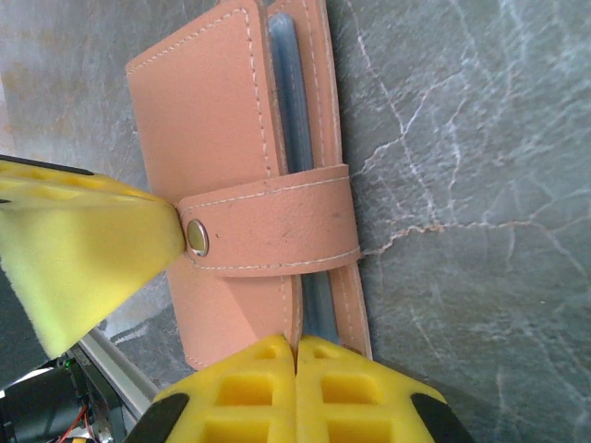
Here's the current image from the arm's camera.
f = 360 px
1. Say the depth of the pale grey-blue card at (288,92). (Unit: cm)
8 centimeters from the camera.
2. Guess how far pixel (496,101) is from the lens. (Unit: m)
I'd say 0.06 meters.
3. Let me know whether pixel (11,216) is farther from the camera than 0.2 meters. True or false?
False.
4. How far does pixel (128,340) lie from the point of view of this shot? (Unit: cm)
About 25 centimeters from the camera.
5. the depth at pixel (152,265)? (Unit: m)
Its depth is about 0.09 meters.
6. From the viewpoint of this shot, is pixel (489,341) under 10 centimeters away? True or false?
True.
